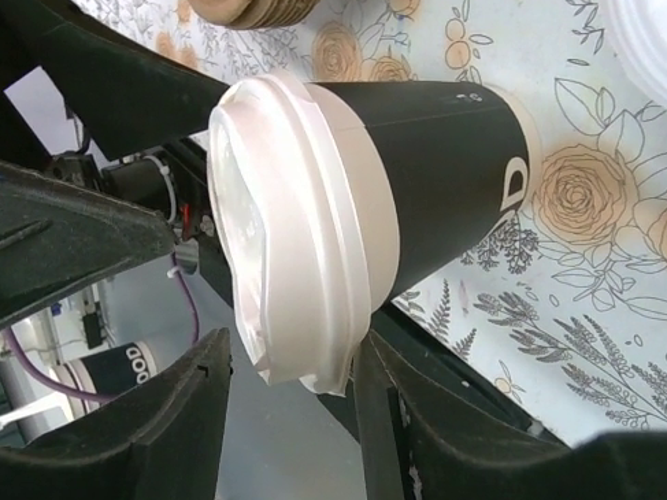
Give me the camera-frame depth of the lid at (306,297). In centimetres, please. Somewhere near 13.5 cm.
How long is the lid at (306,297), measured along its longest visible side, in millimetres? It measures roughly 92 mm.
